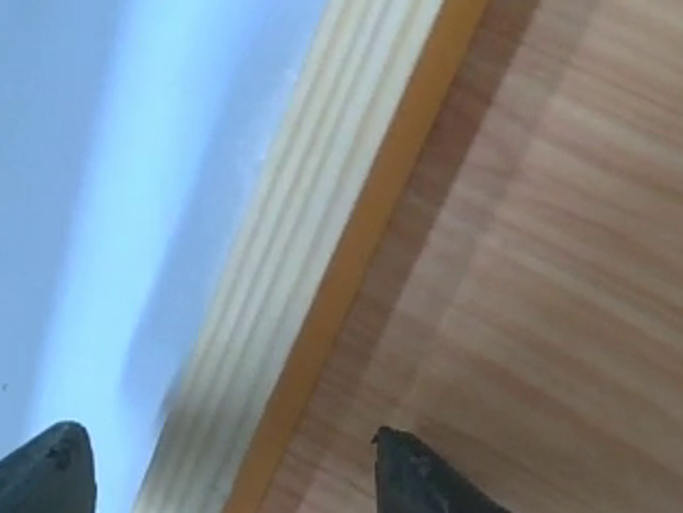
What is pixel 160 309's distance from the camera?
0.157 metres

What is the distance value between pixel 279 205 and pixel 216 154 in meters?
0.017

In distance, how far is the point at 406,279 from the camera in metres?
0.144

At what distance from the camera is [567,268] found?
134 mm

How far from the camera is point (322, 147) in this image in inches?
5.26

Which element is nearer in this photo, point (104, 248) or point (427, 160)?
point (427, 160)

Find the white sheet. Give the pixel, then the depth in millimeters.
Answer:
[82,104], 158 millimeters

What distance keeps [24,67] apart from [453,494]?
0.107 meters

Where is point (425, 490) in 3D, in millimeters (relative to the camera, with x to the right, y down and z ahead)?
(10, 28, 108)

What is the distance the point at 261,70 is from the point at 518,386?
0.061 meters

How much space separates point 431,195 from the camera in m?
0.140

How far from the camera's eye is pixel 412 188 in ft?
0.464

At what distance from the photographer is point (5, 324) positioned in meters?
0.174

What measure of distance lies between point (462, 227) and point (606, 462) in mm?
40

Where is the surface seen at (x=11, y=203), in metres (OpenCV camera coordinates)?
(-0.061, -0.010, 0.168)

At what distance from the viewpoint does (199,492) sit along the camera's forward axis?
153 millimetres

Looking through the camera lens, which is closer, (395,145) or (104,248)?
(395,145)
